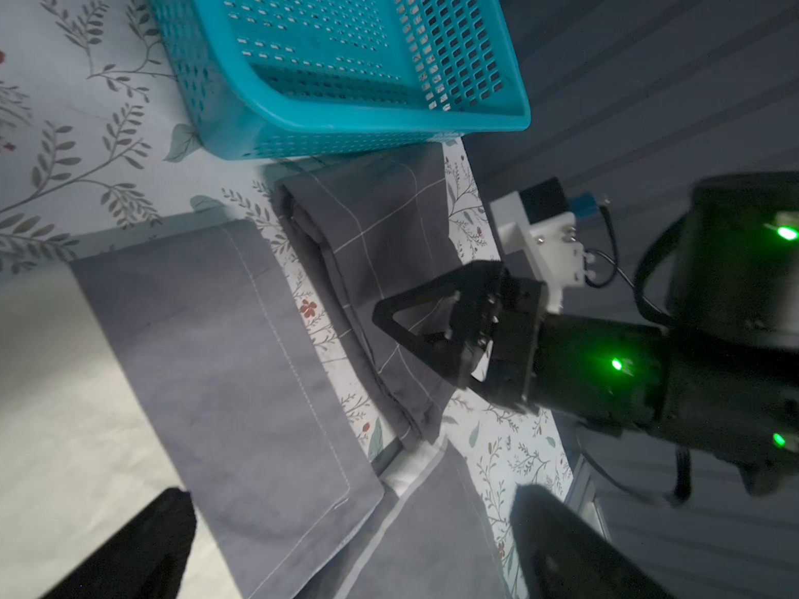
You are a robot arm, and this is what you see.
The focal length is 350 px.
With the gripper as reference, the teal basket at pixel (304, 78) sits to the left.
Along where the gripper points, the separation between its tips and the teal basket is 11.5 inches.
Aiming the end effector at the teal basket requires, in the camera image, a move up.
